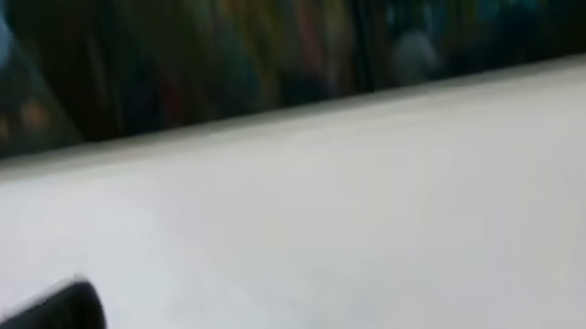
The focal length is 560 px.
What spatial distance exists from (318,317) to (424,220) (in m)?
0.19

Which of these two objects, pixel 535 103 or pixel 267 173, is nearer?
pixel 535 103

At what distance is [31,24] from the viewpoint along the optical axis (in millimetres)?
826

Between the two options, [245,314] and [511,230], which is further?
[245,314]

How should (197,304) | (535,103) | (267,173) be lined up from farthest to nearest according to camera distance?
1. (197,304)
2. (267,173)
3. (535,103)

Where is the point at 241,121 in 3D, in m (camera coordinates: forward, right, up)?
(0.736, -0.064, 0.057)

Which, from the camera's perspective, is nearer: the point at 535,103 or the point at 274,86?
the point at 535,103

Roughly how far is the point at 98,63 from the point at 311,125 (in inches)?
12.81

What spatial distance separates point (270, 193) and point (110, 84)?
27.9cm

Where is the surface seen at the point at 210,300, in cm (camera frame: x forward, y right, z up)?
(77.2, -10.5, -17.9)

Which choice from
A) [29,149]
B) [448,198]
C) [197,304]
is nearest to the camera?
[448,198]

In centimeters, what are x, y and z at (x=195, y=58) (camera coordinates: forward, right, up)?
(74.6, -12.6, 14.1)

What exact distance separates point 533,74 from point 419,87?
0.438 feet

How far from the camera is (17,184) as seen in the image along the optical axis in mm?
839

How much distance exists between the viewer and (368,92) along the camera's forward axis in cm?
67.5

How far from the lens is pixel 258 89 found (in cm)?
72.3

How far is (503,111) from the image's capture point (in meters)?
0.61

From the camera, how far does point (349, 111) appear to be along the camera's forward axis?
2.201ft

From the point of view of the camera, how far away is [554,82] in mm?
586

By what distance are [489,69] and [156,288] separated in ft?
1.73

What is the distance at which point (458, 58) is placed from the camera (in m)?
0.63

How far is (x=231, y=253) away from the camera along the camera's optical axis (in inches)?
29.52

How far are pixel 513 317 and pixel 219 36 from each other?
50.7cm
